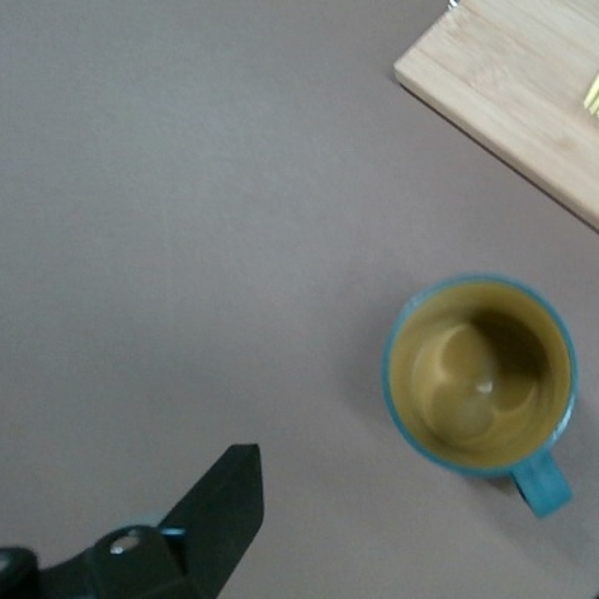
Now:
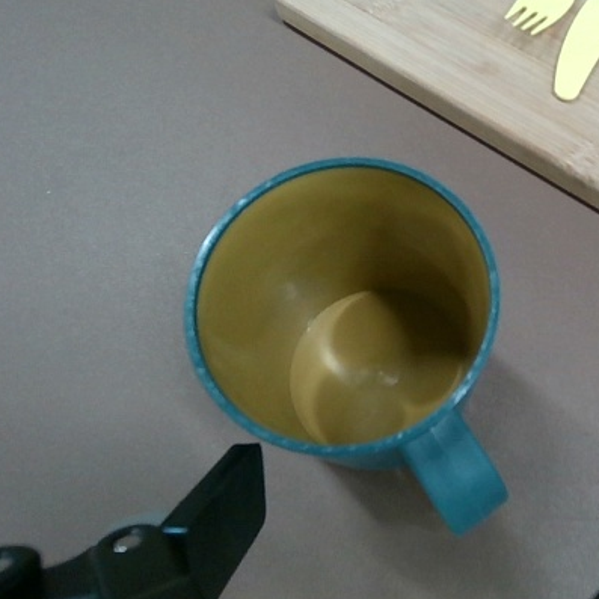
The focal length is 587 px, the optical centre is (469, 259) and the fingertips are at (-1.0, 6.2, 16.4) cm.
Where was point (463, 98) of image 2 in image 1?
[546, 171]
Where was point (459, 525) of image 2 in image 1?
[541, 513]
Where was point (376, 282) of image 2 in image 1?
[474, 318]
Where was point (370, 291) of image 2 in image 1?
[469, 324]
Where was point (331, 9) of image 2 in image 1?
[442, 82]
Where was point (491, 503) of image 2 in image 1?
[561, 502]
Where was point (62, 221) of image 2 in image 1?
[241, 253]
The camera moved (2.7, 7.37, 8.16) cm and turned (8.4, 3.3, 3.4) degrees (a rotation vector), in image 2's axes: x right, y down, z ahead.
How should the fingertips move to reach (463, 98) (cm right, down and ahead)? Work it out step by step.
Same point in image 1: (546, 171)
Lens distortion: small
Without the rotation = (546, 171) rotated by (-8.4, -3.3, -3.4) degrees = (508, 255)
Disparity in y = 255 - 98 = 157 px
Pixels from centre = 255 - 259 = -4 px
Depth = (focal length * move down - pixels from centre * move ahead) / disparity = (587 * 7.37 - (-4) * 8.16) / 157 = (4326.19 - (-32.64)) / 157 = 4358.83 / 157 = 27.8 cm
Right of the camera = (x - centre x) * depth / focal length = (463 - 469) * 27.8 / 587 = -0.3 cm
Down from the camera = (y - centre y) * depth / focal length = (98 - 259) * 27.8 / 587 = -7.6 cm
From the fingertips = (right, down, depth) - fingertips = (-0.3, -7.6, 27.8) - (-1.0, 6.2, 16.4) = (0.7, -13.8, 11.4) cm
Between the fingers? no
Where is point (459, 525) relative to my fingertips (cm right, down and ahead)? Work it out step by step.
Same point in image 1: (541, 513)
Lens distortion: small
Without the rotation = (541, 513) rotated by (-8.4, -3.3, -3.4) degrees = (530, 617)
Disparity in y = 617 - 525 = 92 px
Pixels from centre = 617 - 259 = 358 px
Depth = (focal length * move down - pixels from centre * move ahead) / disparity = (587 * 7.37 - 358 * 8.16) / 92 = (4326.19 - 2921.28) / 92 = 1404.91 / 92 = 15.3 cm
Right of the camera = (x - centre x) * depth / focal length = (459 - 469) * 15.3 / 587 = -0.3 cm
Down from the camera = (y - centre y) * depth / focal length = (525 - 259) * 15.3 / 587 = 6.9 cm
From the fingertips = (right, down, depth) - fingertips = (-0.3, 6.9, 15.3) - (-1.0, 6.2, 16.4) = (0.7, 0.7, -1.1) cm
Between the fingers? yes
